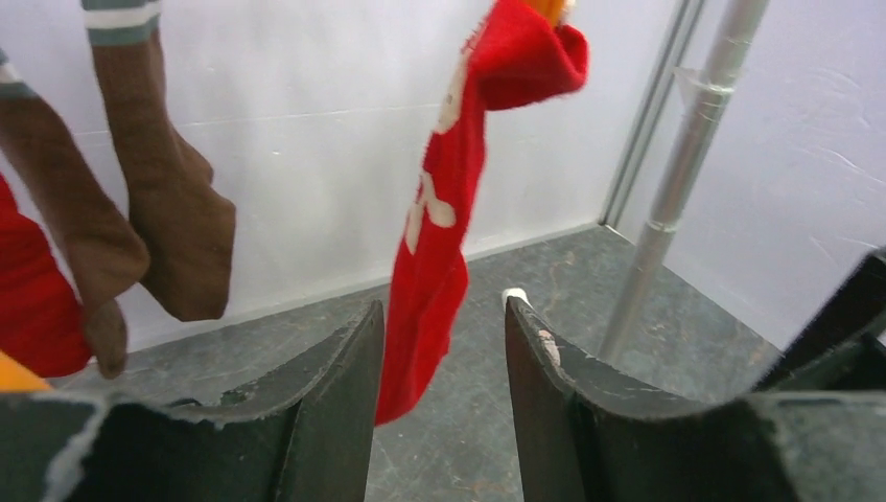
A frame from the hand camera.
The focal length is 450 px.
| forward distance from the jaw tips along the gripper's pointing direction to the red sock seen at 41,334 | 76 millimeters |
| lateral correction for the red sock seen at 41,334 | 284 millimeters left |
